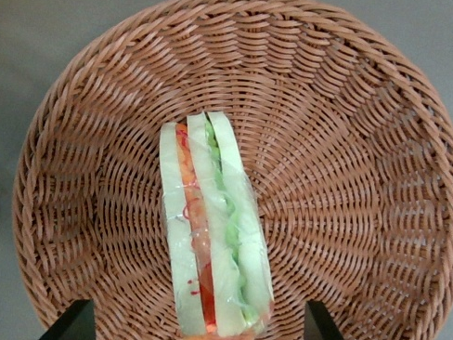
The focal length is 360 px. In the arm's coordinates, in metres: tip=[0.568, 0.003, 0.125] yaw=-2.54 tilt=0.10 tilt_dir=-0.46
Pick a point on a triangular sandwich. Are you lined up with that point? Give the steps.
Triangular sandwich: pixel (213, 242)
Going straight down, the gripper lands at: (202, 306)
Error right in the picture ≈ 0.003 m
Error up in the picture ≈ 0.026 m
Picture right, in the arm's axes = (cos(yaw), sin(yaw)) = (cos(-2.54), sin(-2.54)) = (-0.824, -0.566)
Picture up, in the arm's axes = (-sin(yaw), cos(yaw)) = (0.566, -0.824)
Move = error right · picture right + error up · picture up = 0.003 · (-0.824, -0.566) + 0.026 · (0.566, -0.824) = (0.012, -0.023) m
Goal = tip + move = (0.568, 0.003) + (0.012, -0.023) = (0.580, -0.020) m
Length of the move = √(0.012² + (-0.023)²) = 0.026 m
Lined up (within 0.02 m)? 0.026 ≥ 0.02, so no
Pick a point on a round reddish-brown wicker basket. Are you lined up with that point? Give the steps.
Round reddish-brown wicker basket: pixel (366, 150)
Going straight down, the gripper lands at: (202, 306)
Error right in the picture ≈ 0.108 m
Error up in the picture ≈ 0.074 m
Picture right, in the arm's axes = (cos(yaw), sin(yaw)) = (cos(-2.54), sin(-2.54)) = (-0.824, -0.566)
Picture up, in the arm's axes = (-sin(yaw), cos(yaw)) = (0.566, -0.824)
Move = error right · picture right + error up · picture up = 0.108 · (-0.824, -0.566) + 0.074 · (0.566, -0.824) = (-0.047, -0.122) m
Goal = tip + move = (0.568, 0.003) + (-0.047, -0.122) = (0.521, -0.119) m
Length of the move = √((-0.047)² + (-0.122)²) = 0.131 m
Lined up (within 0.02 m)? 0.131 ≥ 0.02, so no
